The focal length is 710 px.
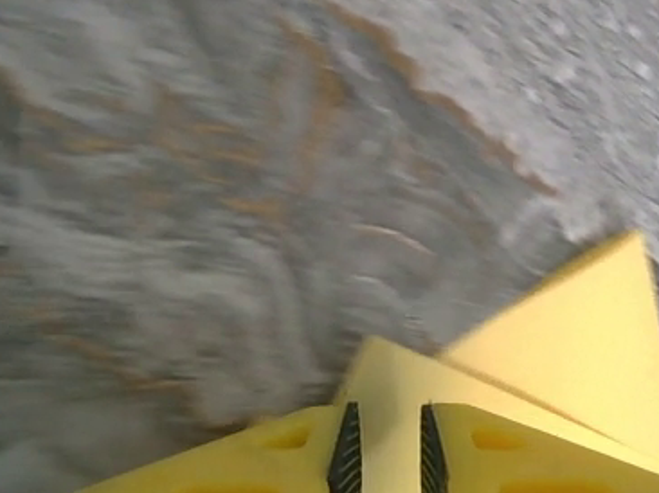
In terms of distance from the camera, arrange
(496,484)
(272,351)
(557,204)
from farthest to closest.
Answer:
(557,204), (272,351), (496,484)

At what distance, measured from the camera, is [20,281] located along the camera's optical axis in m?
0.076

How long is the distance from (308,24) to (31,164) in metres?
0.038

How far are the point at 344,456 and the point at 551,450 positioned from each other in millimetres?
22

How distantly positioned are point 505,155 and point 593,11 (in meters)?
0.034

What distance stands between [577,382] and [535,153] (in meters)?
0.041

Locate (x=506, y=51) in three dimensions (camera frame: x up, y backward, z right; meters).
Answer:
(0.031, -0.108, 0.028)

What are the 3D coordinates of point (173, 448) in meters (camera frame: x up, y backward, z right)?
(-0.024, -0.087, -0.018)

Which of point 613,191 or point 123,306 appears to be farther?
point 613,191

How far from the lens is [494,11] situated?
107 mm

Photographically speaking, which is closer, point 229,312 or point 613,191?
point 229,312

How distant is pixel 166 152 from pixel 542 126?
0.064 metres

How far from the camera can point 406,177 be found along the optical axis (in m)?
0.101

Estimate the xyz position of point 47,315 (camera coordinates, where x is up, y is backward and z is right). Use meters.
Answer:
(-0.007, -0.078, -0.030)

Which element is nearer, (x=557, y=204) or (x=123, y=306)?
(x=123, y=306)

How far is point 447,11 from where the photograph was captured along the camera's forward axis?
101mm

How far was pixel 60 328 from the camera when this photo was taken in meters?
0.079

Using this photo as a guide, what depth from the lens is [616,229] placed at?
5.01 inches

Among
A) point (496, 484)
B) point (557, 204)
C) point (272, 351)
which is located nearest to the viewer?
point (496, 484)

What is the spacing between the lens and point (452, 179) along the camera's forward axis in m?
0.105

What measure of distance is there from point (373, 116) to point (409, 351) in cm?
3.4

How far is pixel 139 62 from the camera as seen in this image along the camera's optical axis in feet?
0.261

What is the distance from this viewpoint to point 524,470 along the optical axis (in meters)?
0.072
